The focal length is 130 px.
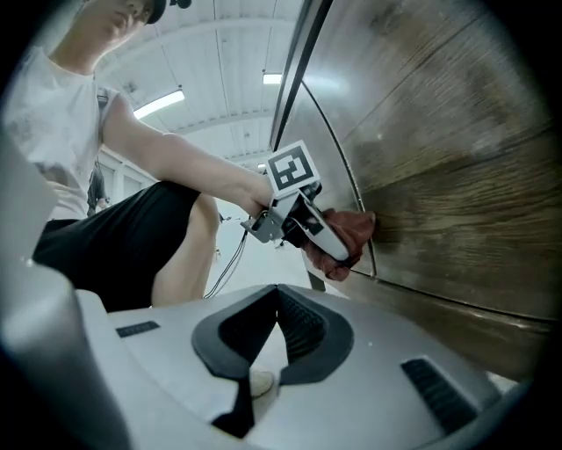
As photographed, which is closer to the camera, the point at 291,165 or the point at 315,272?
the point at 291,165

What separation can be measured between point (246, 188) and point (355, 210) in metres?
0.193

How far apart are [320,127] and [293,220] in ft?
0.679

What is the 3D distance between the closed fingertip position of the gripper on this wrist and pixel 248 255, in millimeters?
1956

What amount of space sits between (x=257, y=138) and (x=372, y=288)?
156.94 inches

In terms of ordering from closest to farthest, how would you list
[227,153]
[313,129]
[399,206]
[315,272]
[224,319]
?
[224,319] < [399,206] < [313,129] < [315,272] < [227,153]

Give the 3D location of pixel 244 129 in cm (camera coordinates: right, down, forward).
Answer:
(-87.8, -224.7, 278.7)

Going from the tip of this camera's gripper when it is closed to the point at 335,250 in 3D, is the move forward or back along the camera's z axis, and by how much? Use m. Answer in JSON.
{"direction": "forward", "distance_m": 0.079}

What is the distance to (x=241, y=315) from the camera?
2.58 inches

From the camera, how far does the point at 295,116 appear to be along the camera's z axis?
31.1cm

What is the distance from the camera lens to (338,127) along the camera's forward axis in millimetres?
194

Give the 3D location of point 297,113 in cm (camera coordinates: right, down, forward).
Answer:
(4.4, -29.2, 29.9)

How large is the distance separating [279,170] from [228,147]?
3.946 meters

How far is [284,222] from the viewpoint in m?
0.206

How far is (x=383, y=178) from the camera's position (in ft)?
0.494

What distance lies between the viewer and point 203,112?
192.3cm

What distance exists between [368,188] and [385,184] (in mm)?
32

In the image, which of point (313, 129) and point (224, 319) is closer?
point (224, 319)

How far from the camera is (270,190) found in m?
0.194

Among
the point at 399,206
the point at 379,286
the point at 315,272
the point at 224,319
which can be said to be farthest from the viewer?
the point at 315,272

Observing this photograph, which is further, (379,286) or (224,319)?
(379,286)

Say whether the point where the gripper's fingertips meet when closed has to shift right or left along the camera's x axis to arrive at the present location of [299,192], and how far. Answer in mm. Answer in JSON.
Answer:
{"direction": "right", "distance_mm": 31}

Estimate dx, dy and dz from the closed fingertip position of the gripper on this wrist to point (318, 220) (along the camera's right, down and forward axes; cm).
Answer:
(6.0, -5.6, 7.7)

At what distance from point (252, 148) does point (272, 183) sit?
13.811 ft

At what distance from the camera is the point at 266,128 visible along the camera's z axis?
2978mm

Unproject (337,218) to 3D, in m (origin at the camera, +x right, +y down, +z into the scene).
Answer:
(0.097, -0.006, 0.217)

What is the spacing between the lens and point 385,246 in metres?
0.175
